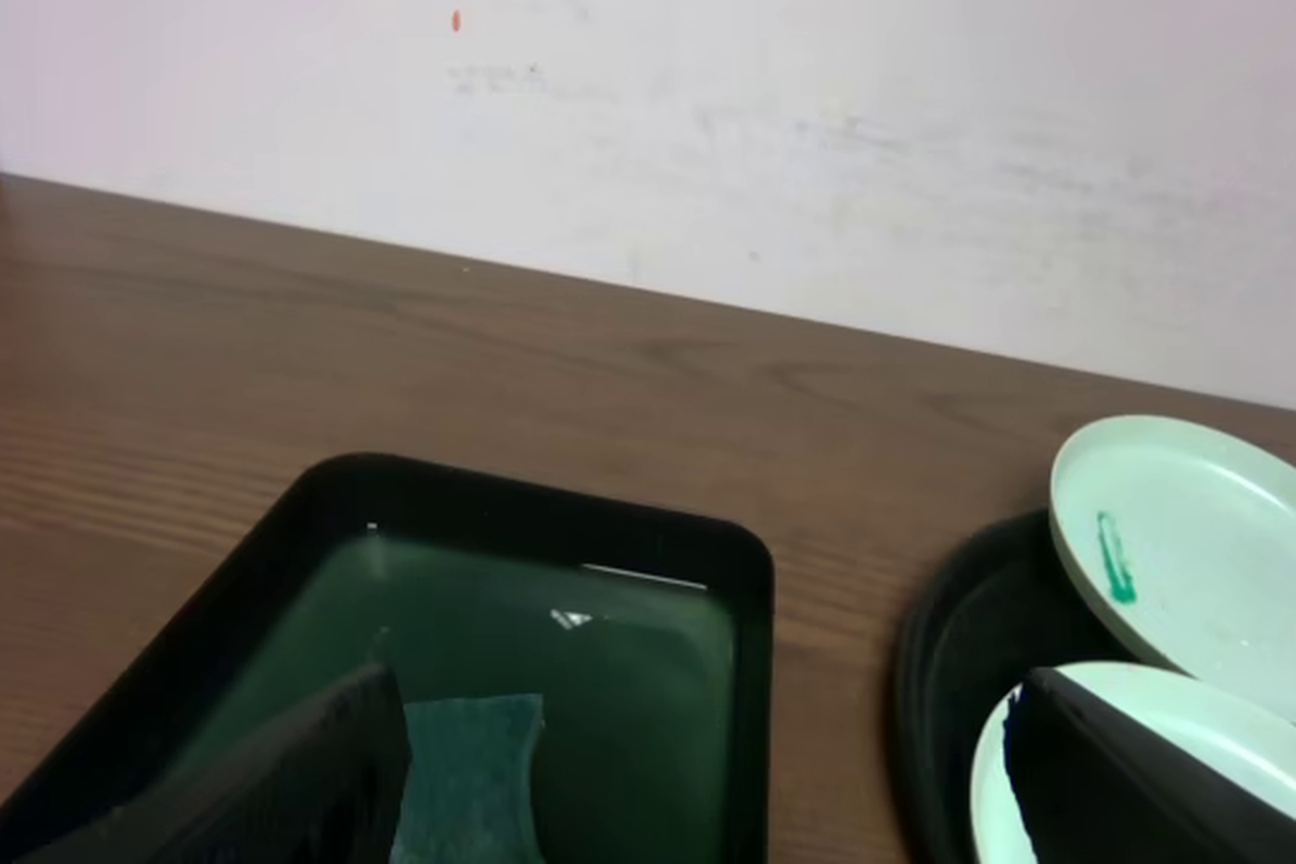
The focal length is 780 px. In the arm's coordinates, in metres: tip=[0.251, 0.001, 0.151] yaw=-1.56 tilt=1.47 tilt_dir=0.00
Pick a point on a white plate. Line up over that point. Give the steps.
White plate: pixel (1218, 728)
Going straight down, the gripper lands: below the picture
Gap right in the picture ≈ 0.235 m
Gap up in the picture ≈ 0.138 m
Picture right, in the arm's axes = (cos(yaw), sin(yaw)) = (cos(-1.56), sin(-1.56)) = (0.011, -1.000)
Picture up, in the arm's axes = (-sin(yaw), cos(yaw)) = (1.000, 0.011)
Move = gap right * picture right + gap up * picture up = 0.235 * (0.011, -1.000) + 0.138 * (1.000, 0.011) = (0.141, -0.233) m
New position = tip + move = (0.251, 0.001) + (0.141, -0.233) = (0.392, -0.232) m
Length of the move = sqrt(0.141^2 + (-0.233)^2) = 0.272 m
Lined up before the move (within 0.02 m)? 0.272 >= 0.02, so no
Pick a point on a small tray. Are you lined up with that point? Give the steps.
Small tray: pixel (999, 622)
Going straight down, the gripper lands: below the picture
Gap right in the picture ≈ 0.163 m
Gap up in the picture ≈ 0.192 m
Picture right, in the arm's axes = (cos(yaw), sin(yaw)) = (cos(-1.56), sin(-1.56)) = (0.011, -1.000)
Picture up, in the arm's axes = (-sin(yaw), cos(yaw)) = (1.000, 0.011)
Move = gap right * picture right + gap up * picture up = 0.163 * (0.011, -1.000) + 0.192 * (1.000, 0.011) = (0.194, -0.161) m
New position = tip + move = (0.251, 0.001) + (0.194, -0.161) = (0.445, -0.160) m
Length of the move = sqrt(0.194^2 + (-0.161)^2) = 0.252 m
Lined up (within 0.02 m)? 0.252 >= 0.02, so no
